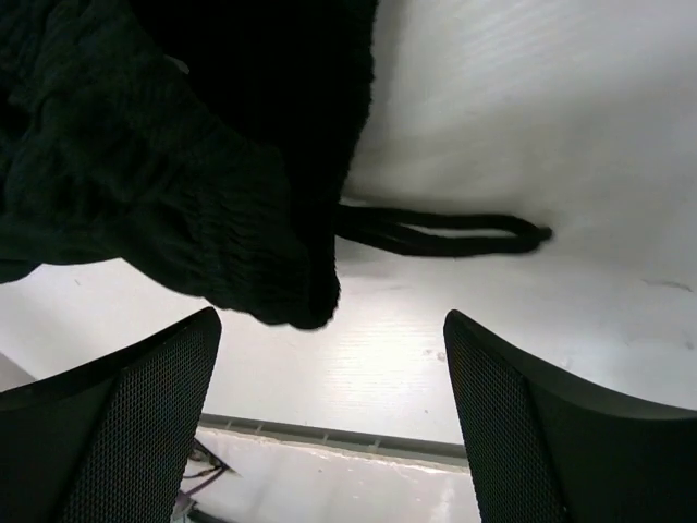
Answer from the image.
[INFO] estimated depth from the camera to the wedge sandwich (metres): wedge sandwich not visible
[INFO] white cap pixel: can't see any white cap
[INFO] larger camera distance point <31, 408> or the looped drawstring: looped drawstring
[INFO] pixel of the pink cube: not visible
